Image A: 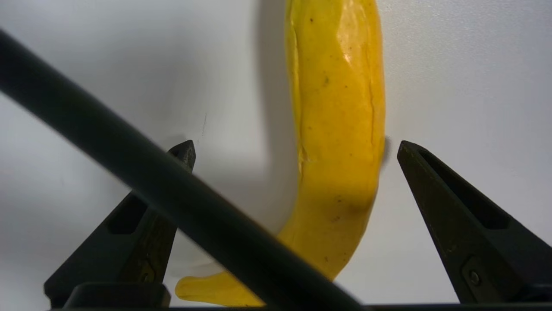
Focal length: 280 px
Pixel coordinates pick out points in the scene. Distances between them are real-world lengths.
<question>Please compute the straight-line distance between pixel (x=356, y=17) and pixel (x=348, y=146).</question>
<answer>0.041 metres</answer>
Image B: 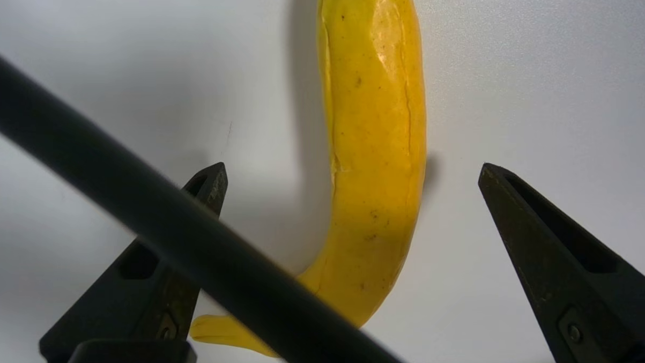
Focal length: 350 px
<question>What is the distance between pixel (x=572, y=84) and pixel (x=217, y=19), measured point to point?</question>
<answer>0.141 metres</answer>
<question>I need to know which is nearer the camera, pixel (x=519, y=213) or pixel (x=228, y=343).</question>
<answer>pixel (x=519, y=213)</answer>
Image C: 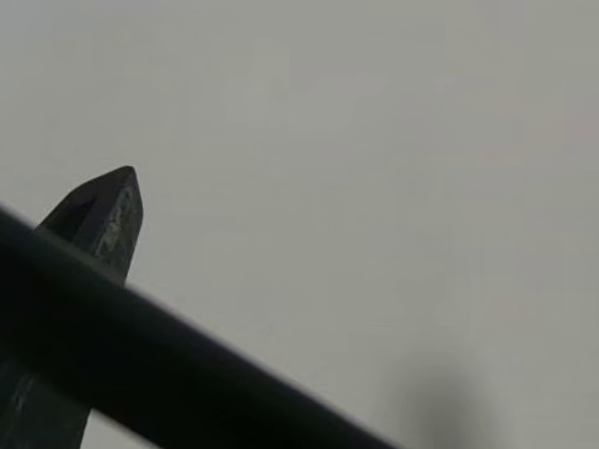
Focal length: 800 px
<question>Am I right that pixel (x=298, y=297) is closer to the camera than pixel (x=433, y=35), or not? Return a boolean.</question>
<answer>true</answer>
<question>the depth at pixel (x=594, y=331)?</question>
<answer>0.204 metres</answer>
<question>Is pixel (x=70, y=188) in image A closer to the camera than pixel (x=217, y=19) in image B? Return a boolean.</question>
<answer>false</answer>
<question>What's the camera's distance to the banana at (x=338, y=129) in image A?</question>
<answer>0.097 metres</answer>
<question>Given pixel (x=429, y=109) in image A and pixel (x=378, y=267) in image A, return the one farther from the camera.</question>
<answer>pixel (x=378, y=267) in image A</answer>
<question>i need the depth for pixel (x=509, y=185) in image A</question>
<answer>0.145 metres</answer>
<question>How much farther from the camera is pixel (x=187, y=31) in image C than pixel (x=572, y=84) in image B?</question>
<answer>0.188 metres</answer>
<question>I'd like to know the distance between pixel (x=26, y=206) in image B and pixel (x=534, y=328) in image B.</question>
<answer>0.282 metres</answer>
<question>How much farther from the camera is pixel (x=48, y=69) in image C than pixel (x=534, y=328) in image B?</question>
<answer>0.117 metres</answer>
